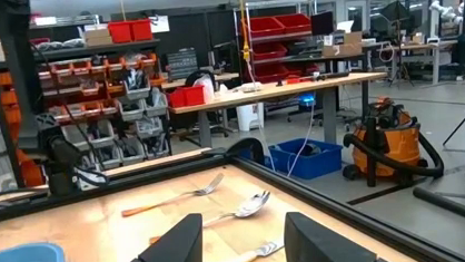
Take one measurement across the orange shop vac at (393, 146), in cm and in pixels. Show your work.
Actual span ≈ 53.2 cm
Endpoints: (393, 102), (393, 178)
Span in the image = 178 - 102 = 76 px
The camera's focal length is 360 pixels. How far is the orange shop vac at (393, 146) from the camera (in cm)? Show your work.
Depth = focal length × actual span / span in the image = 360 × 53.2 / 76 = 252.0 cm
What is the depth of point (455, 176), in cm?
241.8
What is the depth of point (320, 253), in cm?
7.8
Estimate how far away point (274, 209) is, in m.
0.58
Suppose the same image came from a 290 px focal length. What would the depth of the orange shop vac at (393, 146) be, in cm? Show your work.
Depth = focal length × actual span / span in the image = 290 × 53.2 / 76 = 203.0 cm
